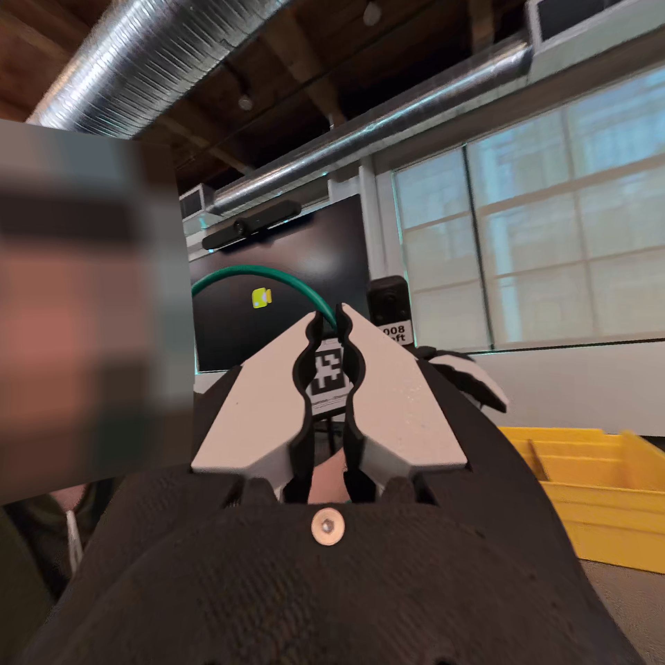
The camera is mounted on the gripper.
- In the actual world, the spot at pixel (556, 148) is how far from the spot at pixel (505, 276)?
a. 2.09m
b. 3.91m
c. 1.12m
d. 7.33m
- c
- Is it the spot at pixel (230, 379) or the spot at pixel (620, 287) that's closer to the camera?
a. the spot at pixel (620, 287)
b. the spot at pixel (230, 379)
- b
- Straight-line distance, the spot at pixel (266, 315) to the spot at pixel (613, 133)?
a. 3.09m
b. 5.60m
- a
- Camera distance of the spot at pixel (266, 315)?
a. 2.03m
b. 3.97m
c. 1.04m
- a
